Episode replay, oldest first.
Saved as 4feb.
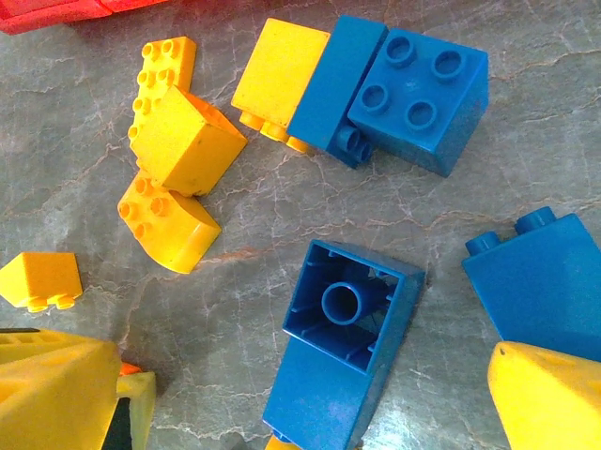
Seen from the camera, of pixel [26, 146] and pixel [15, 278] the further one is pixel [26, 146].
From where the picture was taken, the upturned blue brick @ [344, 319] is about 0.116 m away.
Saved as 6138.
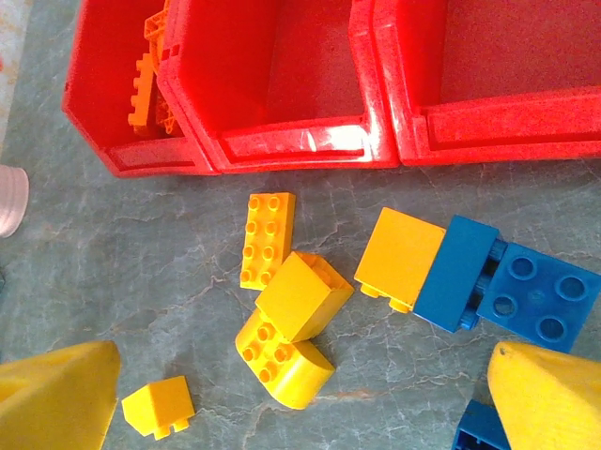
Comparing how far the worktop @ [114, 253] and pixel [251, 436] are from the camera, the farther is the worktop @ [114, 253].
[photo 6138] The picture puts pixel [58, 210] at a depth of 0.406 m.
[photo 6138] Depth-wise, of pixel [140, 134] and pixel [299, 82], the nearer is pixel [299, 82].
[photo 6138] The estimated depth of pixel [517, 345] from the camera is 0.086 m.
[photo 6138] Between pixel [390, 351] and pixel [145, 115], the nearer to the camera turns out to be pixel [390, 351].
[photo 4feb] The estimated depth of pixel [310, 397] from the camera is 0.126 m.
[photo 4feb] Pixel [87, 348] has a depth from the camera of 0.084 m.
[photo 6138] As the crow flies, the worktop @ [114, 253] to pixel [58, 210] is 0.126 m.
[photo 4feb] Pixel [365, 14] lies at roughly 0.163 m from the camera.
